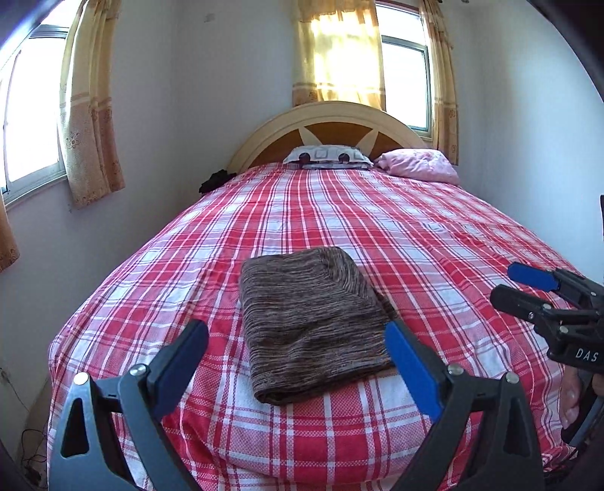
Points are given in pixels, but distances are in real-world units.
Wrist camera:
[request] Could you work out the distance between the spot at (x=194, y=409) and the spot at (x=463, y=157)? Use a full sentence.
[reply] The estimated distance from the spot at (x=463, y=157) to the spot at (x=194, y=409) is 2.64 m.
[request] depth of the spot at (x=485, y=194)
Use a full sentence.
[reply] The camera sees the spot at (x=485, y=194) at a depth of 1.79 m.
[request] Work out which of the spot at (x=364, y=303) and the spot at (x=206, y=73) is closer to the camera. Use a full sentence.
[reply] Of the spot at (x=364, y=303) and the spot at (x=206, y=73), the lower depth value goes to the spot at (x=364, y=303).
